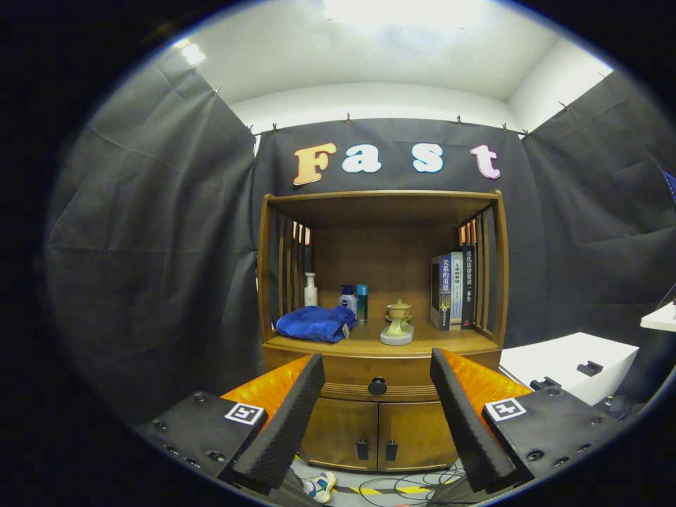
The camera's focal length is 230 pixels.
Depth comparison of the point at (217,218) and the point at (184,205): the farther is the point at (217,218).
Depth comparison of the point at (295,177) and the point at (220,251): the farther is the point at (295,177).
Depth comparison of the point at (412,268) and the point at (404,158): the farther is the point at (404,158).
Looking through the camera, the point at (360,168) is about 1.50 meters away.
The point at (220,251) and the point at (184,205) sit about 0.39 meters from each other.
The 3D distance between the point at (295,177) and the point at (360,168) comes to 0.47 meters.
